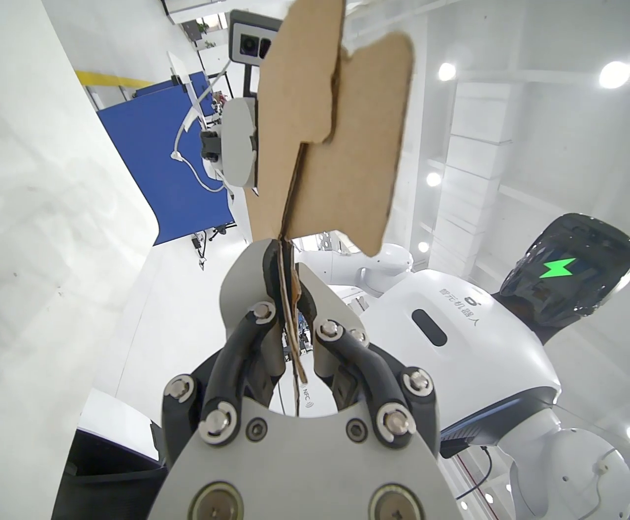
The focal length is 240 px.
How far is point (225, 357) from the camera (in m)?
0.07
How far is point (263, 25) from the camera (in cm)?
19.4
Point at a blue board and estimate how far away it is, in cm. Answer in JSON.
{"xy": [143, 125], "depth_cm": 89.3}
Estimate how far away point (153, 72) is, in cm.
296.0
